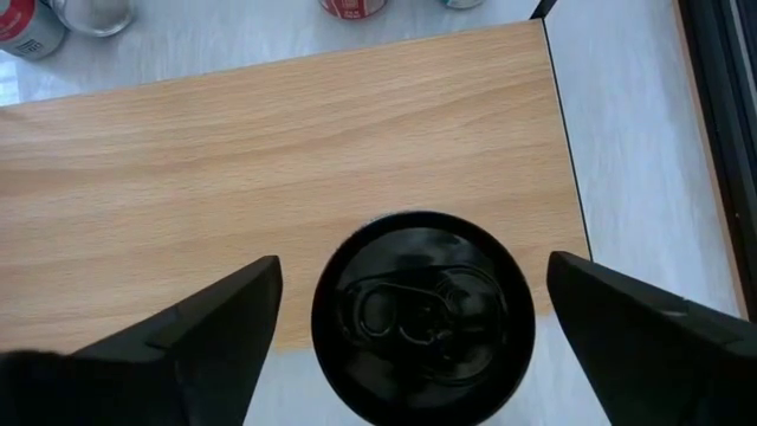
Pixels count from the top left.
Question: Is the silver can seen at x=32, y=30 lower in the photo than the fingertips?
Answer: No

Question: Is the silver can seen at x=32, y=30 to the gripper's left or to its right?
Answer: Left

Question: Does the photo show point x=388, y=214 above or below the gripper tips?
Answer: Above

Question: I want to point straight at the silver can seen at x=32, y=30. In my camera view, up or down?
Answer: Up

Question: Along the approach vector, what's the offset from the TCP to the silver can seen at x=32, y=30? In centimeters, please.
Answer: About 22.8 centimeters

